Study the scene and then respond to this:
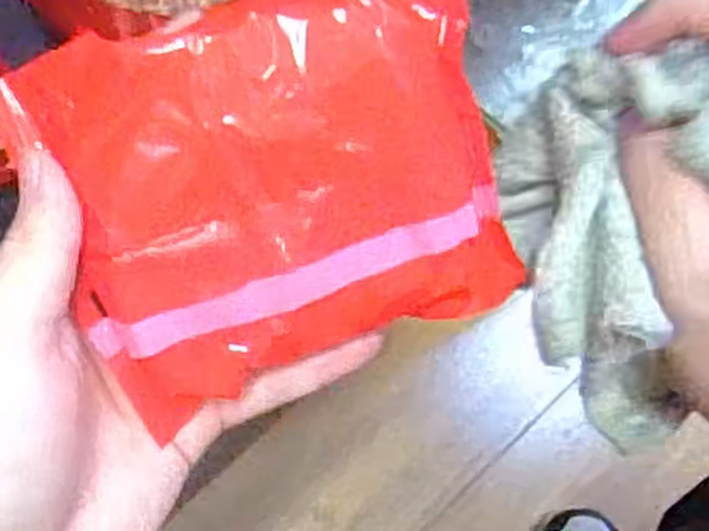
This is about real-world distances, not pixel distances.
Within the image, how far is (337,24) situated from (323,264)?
63 millimetres

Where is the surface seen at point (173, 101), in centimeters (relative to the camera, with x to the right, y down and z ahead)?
(-4.6, -4.2, 23.2)

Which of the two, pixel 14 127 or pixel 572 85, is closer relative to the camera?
pixel 14 127

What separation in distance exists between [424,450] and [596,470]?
14.8 centimetres

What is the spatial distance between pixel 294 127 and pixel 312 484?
633mm

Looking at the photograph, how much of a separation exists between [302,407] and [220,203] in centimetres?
60.6

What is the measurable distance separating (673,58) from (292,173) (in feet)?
0.356

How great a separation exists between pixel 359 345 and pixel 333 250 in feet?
0.131

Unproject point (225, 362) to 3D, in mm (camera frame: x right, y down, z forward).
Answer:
(-38, 28, 261)

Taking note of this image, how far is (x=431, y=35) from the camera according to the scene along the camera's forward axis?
9.98 inches

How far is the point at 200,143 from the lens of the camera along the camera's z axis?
23.5cm

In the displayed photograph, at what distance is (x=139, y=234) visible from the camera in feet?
0.779

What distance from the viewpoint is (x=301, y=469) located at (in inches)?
32.57

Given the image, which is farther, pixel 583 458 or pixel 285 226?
pixel 583 458

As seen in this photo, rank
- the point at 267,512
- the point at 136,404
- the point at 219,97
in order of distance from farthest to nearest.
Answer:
the point at 267,512
the point at 136,404
the point at 219,97

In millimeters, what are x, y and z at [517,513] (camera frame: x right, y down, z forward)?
(144, 224, 836)

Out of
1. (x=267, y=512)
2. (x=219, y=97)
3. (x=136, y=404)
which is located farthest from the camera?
(x=267, y=512)

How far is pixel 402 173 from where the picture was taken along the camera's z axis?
0.841 ft

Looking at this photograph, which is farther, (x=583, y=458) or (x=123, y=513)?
(x=583, y=458)

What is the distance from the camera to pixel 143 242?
9.36 inches

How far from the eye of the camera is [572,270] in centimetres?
26.5

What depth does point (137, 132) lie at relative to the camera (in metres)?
0.232

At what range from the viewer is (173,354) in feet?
0.847
